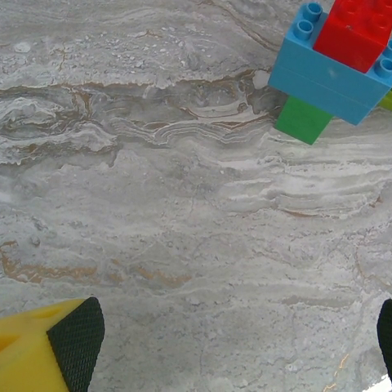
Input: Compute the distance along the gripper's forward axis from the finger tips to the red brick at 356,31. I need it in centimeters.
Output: Approximately 10.3 centimeters.
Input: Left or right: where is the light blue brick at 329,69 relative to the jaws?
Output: Right.
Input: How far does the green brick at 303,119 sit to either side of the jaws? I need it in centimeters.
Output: 4.4 centimeters to the right.
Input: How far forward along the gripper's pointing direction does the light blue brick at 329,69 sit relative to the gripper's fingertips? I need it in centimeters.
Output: Looks like 11.9 centimeters.
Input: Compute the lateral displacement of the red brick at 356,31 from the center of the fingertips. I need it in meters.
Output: Looks like 0.056 meters to the right.
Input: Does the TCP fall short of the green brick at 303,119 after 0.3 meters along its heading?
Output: no
